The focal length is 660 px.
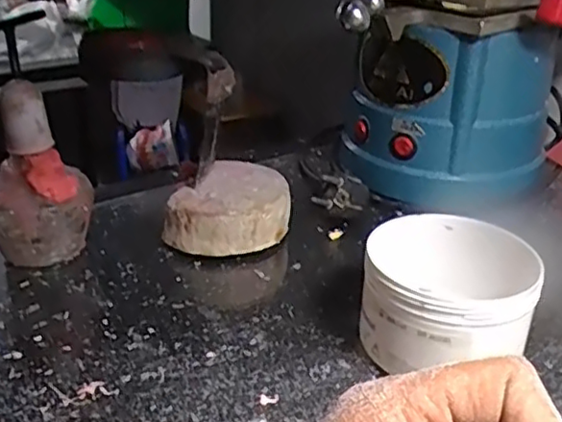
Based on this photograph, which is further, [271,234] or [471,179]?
[471,179]

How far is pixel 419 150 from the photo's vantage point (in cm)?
51.9

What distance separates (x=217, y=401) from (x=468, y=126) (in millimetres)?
291

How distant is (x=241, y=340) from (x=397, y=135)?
228 millimetres

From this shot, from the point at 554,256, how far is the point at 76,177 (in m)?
0.342

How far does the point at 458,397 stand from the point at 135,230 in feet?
1.152

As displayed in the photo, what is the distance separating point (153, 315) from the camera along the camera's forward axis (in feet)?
1.328

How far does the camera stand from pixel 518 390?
0.198 m

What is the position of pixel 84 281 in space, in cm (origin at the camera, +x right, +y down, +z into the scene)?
(-13.1, 4.7, 43.8)

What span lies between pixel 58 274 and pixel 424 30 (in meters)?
0.309

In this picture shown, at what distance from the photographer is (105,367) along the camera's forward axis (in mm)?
360

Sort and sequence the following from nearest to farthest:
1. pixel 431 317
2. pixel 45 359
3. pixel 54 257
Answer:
pixel 431 317 → pixel 45 359 → pixel 54 257

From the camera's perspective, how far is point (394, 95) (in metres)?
0.532

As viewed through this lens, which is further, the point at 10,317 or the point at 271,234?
the point at 271,234

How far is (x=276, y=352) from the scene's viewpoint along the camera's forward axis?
37.7 centimetres

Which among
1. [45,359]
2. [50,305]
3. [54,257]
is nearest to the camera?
[45,359]

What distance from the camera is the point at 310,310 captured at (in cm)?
41.7

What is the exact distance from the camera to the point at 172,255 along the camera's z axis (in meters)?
0.467

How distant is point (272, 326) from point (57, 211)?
0.162 metres

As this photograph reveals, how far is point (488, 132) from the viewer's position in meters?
0.526

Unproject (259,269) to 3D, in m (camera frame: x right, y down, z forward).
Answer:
(-0.015, 0.041, 0.465)

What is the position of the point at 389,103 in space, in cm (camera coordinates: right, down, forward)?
(8.8, -8.7, 53.9)

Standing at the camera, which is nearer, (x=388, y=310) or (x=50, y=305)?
(x=388, y=310)
